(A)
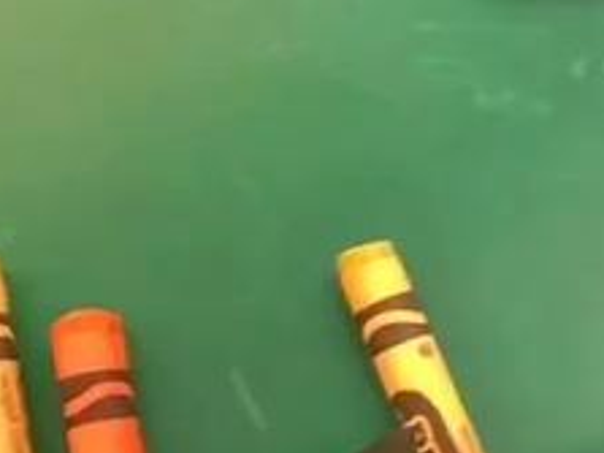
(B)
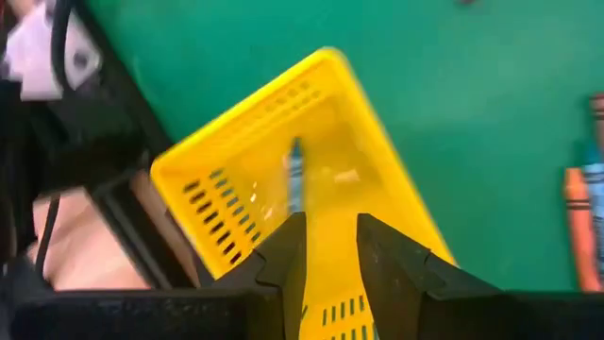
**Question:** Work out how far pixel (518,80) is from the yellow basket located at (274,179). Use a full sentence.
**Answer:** Going straight from pixel (518,80) to the yellow basket located at (274,179) covers 6.1 in.

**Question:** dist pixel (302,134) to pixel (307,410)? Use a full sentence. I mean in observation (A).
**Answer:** Pixel (307,410) lies at a distance from pixel (302,134) of about 1.5 in.

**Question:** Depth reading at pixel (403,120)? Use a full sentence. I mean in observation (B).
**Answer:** As far as I can tell, pixel (403,120) is 7.3 in from the camera.

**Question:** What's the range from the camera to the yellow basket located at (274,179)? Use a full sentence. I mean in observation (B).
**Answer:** The yellow basket located at (274,179) is at a depth of 8.2 in.

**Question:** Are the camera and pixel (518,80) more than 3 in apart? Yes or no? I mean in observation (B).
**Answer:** yes

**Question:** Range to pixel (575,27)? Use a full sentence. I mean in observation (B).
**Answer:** The estimated depth of pixel (575,27) from the camera is 6.2 in.

